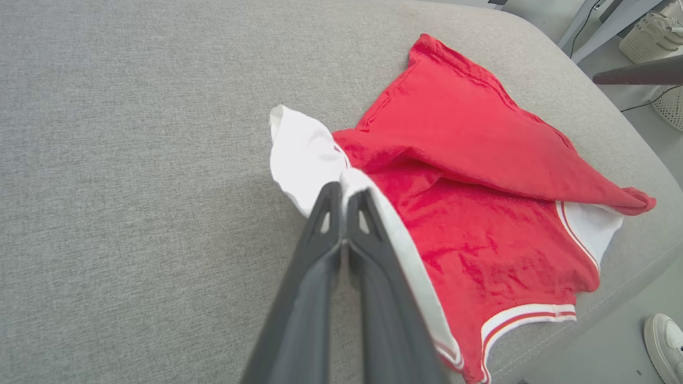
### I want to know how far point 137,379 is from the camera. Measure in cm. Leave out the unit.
18.1

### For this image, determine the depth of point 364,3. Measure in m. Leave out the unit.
0.458

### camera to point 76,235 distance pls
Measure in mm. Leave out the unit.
195

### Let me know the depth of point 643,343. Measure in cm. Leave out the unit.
76.4

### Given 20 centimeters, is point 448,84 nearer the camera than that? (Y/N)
N

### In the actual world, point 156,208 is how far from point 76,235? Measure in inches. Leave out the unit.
1.9

